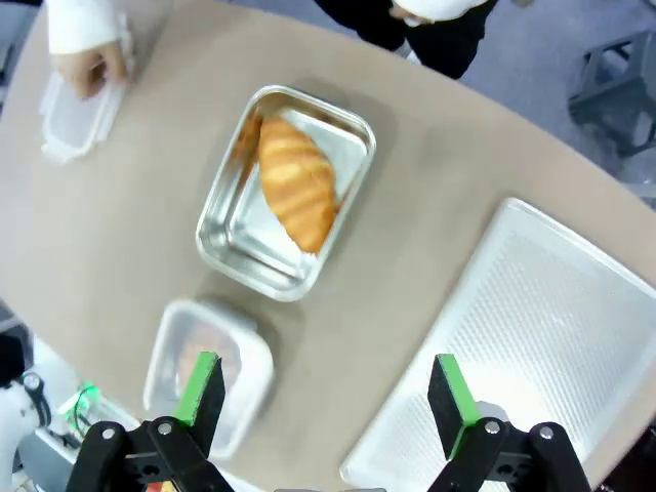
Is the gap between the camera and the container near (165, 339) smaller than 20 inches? yes
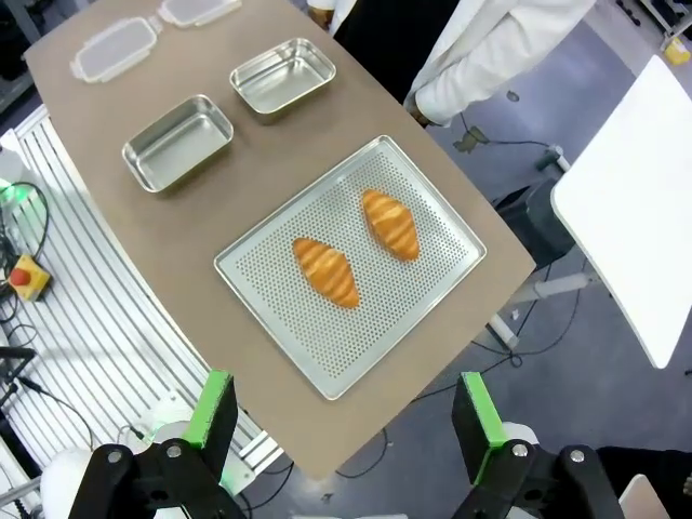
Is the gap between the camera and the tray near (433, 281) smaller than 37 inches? yes
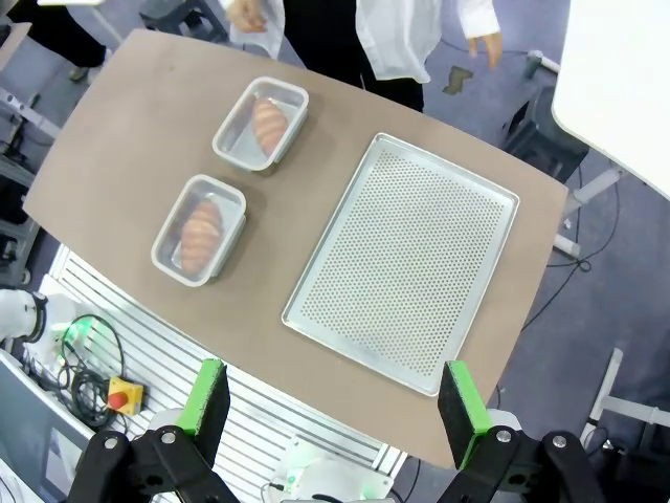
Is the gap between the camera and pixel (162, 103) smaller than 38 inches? yes
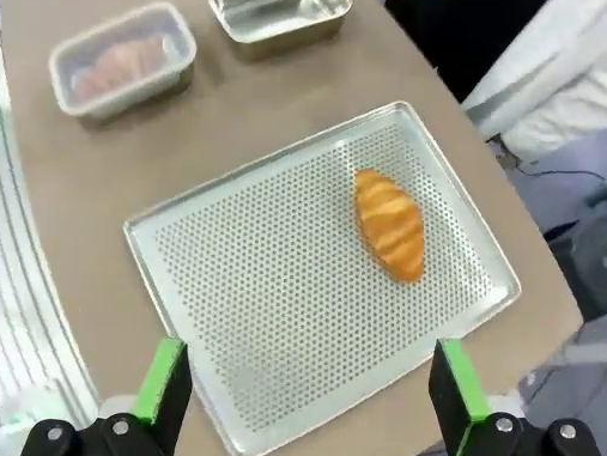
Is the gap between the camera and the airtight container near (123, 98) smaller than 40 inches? yes
